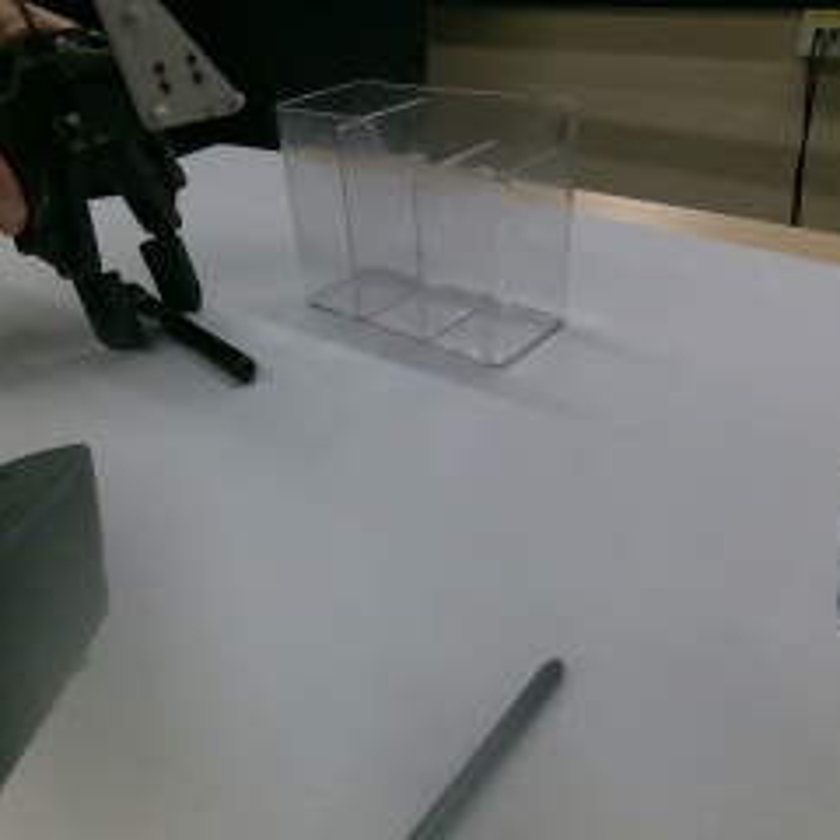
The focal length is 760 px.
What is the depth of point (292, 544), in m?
0.249
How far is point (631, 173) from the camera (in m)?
1.556
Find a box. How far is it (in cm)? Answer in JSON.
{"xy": [432, 218], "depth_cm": 31.3}
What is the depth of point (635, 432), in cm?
28.7
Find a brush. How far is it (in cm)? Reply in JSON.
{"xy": [208, 351], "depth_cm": 34.8}
